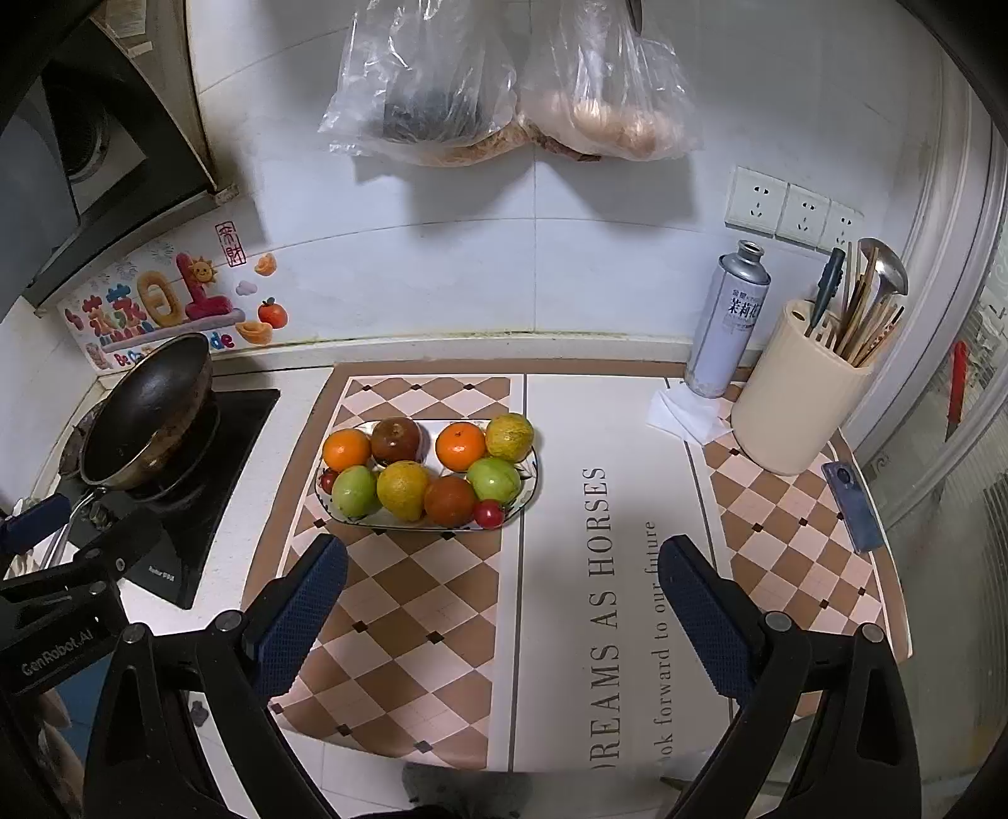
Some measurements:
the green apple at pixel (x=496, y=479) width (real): 5.0 centimetres
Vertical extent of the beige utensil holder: 19.6 centimetres
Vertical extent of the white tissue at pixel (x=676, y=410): 2.2 centimetres
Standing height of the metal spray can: 22.7 centimetres
